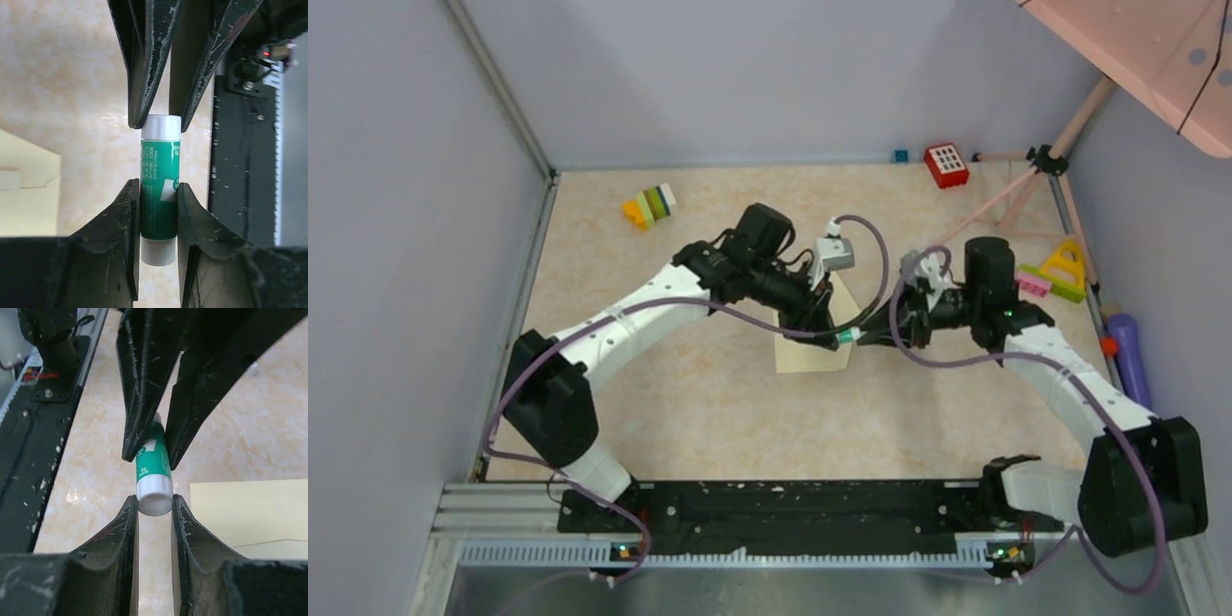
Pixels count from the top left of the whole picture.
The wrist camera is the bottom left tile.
Q: how far from the white cap at [154, 496] are the gripper tips right now
Use cm. Answer in JSON.
A: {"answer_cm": 1.5}
